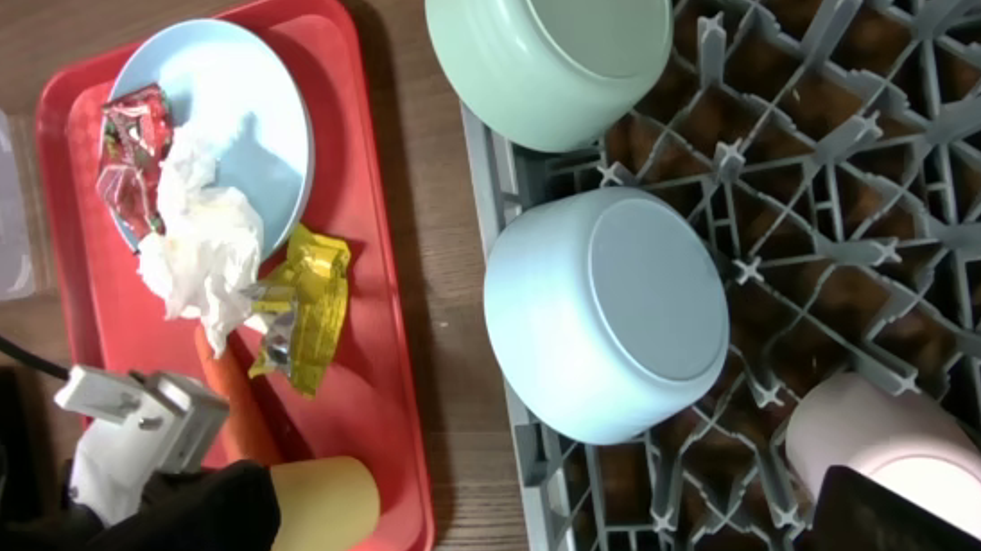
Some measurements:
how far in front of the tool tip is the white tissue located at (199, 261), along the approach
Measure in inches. 10.8 inches
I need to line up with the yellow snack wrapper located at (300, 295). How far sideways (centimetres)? left: 16.2 centimetres
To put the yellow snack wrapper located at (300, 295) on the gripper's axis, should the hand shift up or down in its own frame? down
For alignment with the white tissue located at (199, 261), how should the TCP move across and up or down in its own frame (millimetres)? left: 224 millimetres, down: 75 millimetres
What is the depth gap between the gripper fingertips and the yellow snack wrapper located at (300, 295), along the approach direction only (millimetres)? 275 millimetres
